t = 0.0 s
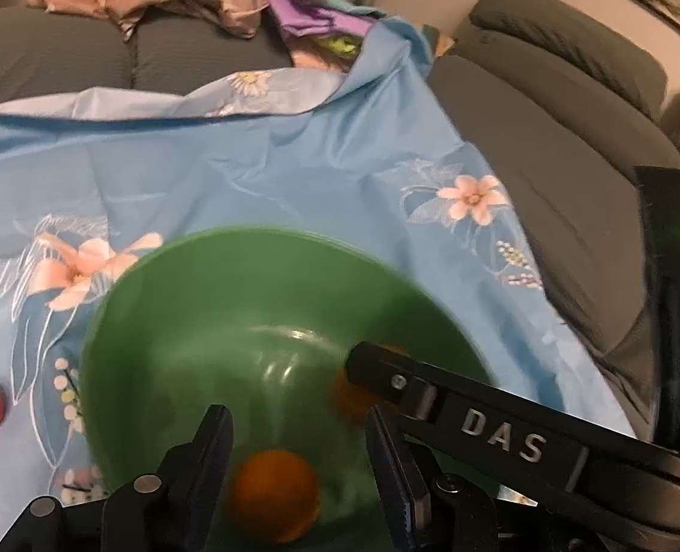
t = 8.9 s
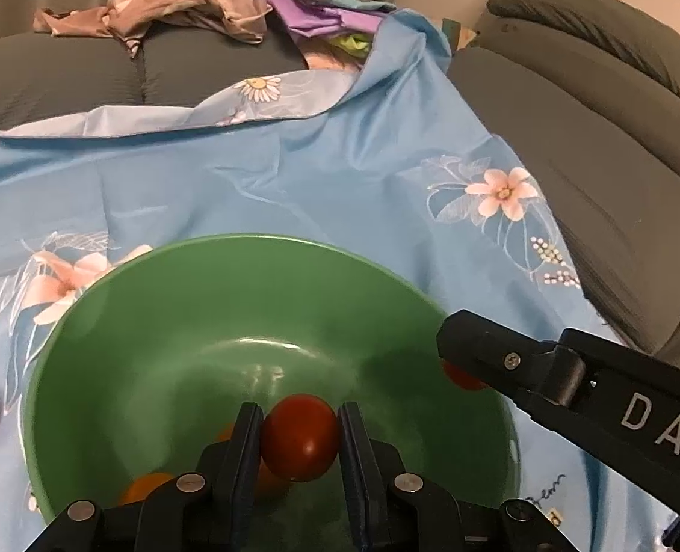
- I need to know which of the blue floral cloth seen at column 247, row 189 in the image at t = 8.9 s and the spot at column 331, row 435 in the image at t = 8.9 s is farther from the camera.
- Probably the blue floral cloth seen at column 247, row 189 in the image at t = 8.9 s.
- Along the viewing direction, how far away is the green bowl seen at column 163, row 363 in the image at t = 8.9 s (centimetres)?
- About 19.3 cm from the camera.
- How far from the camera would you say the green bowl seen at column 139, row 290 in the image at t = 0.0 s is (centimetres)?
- Looks like 16.2 cm.
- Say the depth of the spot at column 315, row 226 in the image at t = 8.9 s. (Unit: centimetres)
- 38.8 cm, roughly.
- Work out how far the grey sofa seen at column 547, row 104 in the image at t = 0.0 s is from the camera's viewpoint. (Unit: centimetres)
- It's roughly 69.6 cm from the lens.
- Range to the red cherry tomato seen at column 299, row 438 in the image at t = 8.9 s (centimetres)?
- Looks like 10.2 cm.
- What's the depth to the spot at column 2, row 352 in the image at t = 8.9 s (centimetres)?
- Its depth is about 16.7 cm.
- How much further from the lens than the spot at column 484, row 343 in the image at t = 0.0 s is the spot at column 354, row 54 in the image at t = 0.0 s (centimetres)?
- By about 17.6 cm.
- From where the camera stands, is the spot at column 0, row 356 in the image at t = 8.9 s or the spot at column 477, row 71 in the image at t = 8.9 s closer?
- The spot at column 0, row 356 in the image at t = 8.9 s is the nearer one.
